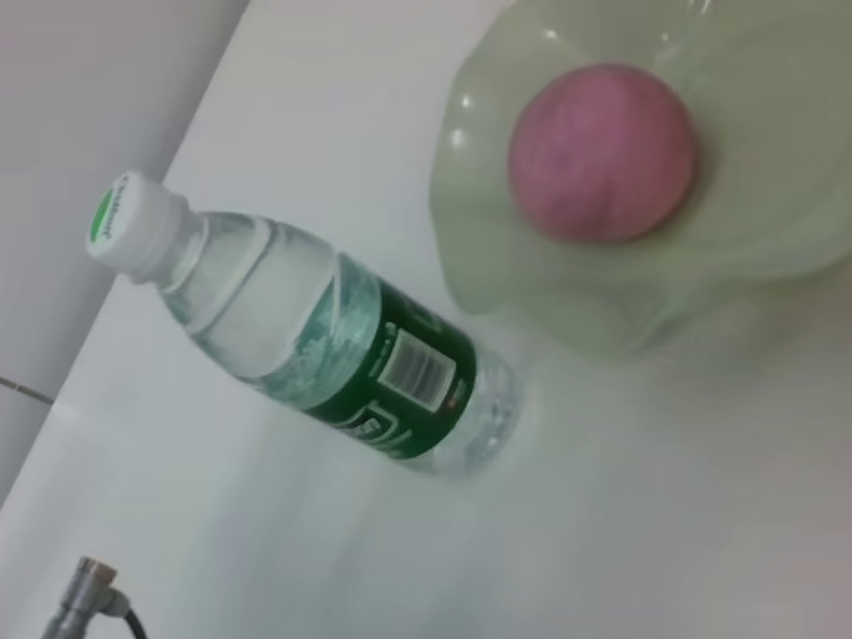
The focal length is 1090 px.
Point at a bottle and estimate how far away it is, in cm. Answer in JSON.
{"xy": [302, 346], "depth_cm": 38.1}
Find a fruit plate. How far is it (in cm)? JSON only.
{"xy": [764, 236], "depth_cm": 38.1}
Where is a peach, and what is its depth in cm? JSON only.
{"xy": [599, 151], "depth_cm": 38.5}
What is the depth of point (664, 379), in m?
0.390
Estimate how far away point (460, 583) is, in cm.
42.5
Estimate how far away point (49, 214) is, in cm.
78.3
